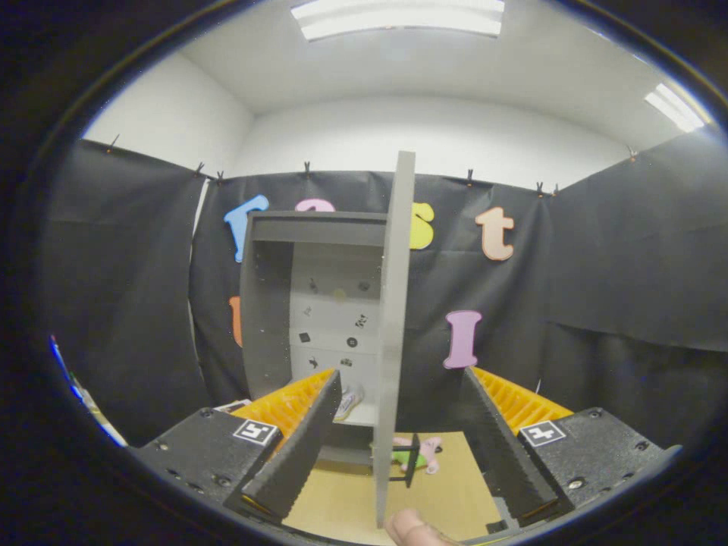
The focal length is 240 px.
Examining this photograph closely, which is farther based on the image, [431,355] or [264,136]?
[264,136]

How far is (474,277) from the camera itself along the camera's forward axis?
960 mm

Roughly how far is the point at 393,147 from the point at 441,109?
52.4cm

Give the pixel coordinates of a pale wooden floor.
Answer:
(453, 497)

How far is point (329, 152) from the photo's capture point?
1254mm

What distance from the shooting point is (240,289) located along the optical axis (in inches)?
23.30

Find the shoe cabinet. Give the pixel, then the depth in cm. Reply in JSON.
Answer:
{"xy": [271, 303], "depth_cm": 73.7}

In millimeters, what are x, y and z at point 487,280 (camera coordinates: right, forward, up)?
(526, 956, -35)

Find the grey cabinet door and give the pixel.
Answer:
(393, 318)

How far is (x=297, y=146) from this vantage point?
4.278ft

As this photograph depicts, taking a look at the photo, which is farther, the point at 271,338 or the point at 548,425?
the point at 271,338

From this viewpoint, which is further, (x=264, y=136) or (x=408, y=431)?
(x=264, y=136)

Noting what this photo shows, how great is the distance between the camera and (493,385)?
10.8cm

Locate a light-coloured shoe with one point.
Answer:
(349,402)

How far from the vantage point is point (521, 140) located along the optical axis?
3.505ft

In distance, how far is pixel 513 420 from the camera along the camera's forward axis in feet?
0.243

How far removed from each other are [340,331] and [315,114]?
1.608 metres

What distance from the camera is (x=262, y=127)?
1.403 m

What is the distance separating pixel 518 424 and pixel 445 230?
1005 mm

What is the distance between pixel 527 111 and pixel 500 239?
52.42 inches

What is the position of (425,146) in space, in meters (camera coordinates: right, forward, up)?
(0.318, 1.164, 0.816)
